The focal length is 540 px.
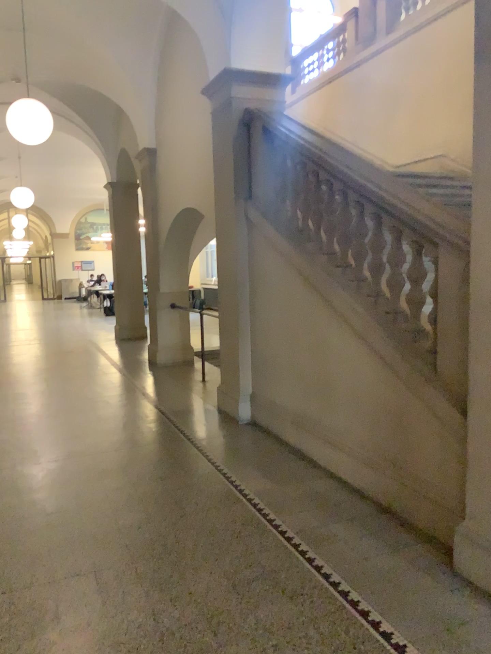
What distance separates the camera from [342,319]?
3.70 meters

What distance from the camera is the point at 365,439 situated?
355 centimetres

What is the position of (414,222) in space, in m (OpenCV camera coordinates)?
(0.98, -0.56, 3.13)

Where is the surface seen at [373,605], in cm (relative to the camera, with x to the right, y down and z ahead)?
(58, 128, 243)

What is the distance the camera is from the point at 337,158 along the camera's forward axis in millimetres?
3783

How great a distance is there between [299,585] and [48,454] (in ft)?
8.72

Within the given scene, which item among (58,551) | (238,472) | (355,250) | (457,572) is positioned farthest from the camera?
(238,472)

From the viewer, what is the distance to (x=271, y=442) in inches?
188

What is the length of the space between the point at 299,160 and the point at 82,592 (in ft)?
11.1

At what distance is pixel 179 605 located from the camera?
2.47 meters

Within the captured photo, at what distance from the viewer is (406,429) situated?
3.16 metres

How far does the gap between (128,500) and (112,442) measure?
1248 millimetres

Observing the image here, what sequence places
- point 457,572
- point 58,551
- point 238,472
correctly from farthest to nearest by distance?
point 238,472 → point 58,551 → point 457,572

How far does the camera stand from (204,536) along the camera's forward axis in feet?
10.1

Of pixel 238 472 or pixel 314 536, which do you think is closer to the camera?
pixel 314 536

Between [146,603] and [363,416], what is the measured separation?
1.76 meters

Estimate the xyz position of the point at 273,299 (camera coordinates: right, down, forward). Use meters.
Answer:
(0.26, -0.18, 4.75)

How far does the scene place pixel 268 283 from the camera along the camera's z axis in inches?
190

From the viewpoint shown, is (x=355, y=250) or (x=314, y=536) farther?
(x=355, y=250)

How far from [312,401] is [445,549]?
1573 mm

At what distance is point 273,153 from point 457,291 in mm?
2491

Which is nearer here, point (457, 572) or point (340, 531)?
point (457, 572)

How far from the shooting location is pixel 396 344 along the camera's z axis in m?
3.24
